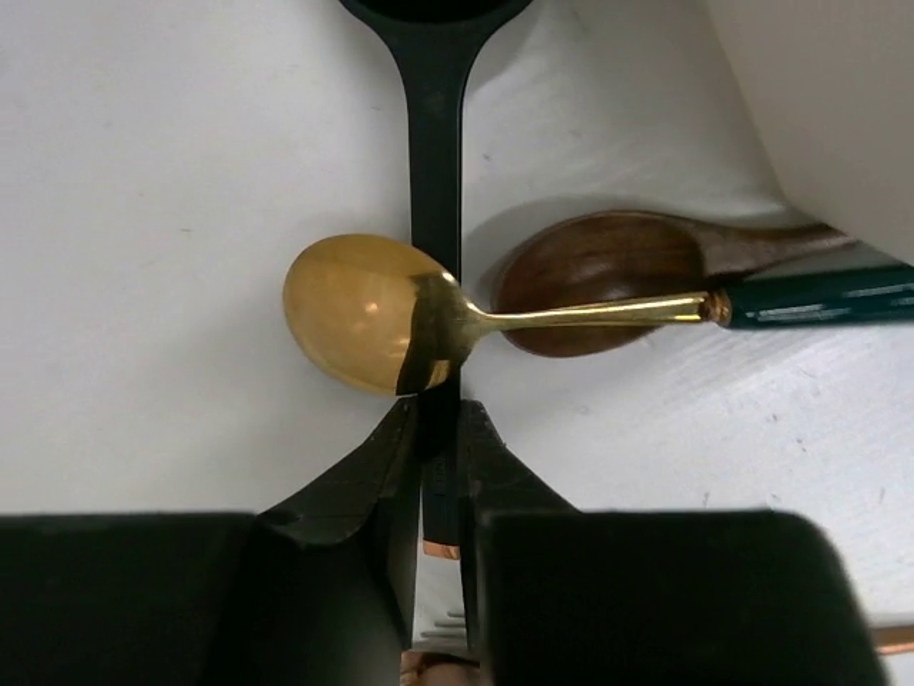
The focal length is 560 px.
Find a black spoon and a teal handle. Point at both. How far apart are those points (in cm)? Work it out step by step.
Black spoon: pixel (433, 39), depth ~ 11.2 cm
Teal handle: pixel (861, 296), depth ~ 12.0 cm
Difference across the image ~ 10.6 cm
Depth difference = 12.0 - 11.2 = 0.8 cm
Straight-line distance = sqrt(difference across the image**2 + depth difference**2) = sqrt(10.6**2 + 0.8**2) = 10.6 cm
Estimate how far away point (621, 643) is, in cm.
2.9
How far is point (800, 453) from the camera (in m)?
0.151
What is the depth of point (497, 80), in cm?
12.4
